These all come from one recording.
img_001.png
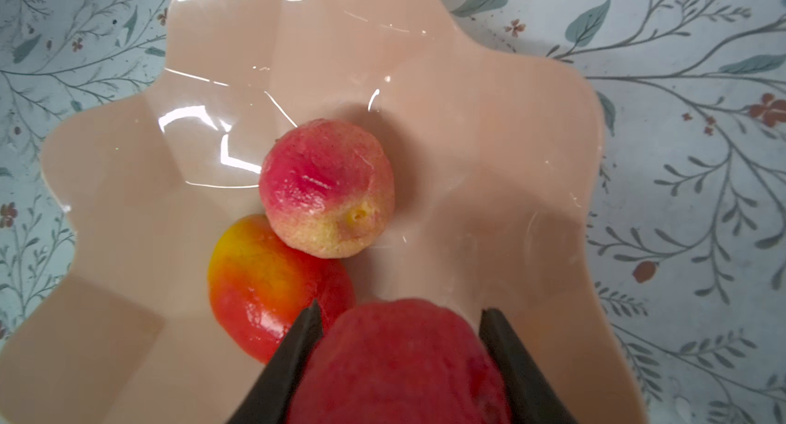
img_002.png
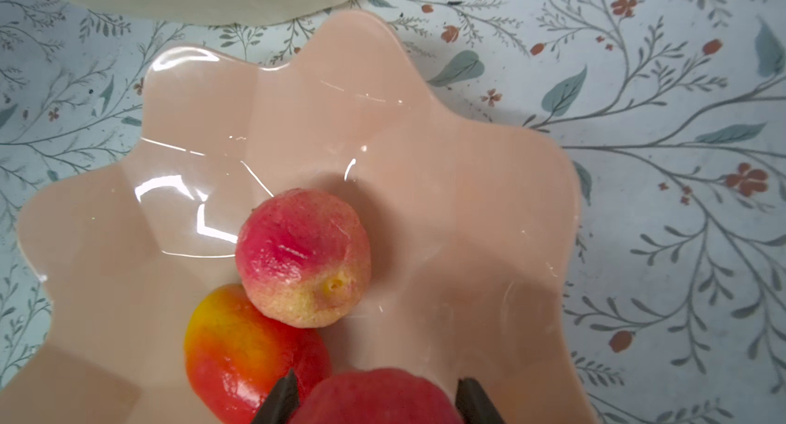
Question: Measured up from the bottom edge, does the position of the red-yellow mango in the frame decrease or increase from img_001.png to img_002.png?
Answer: decrease

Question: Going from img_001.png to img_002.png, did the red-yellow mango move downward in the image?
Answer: yes

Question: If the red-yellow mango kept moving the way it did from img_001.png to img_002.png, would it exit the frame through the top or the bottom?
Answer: the bottom

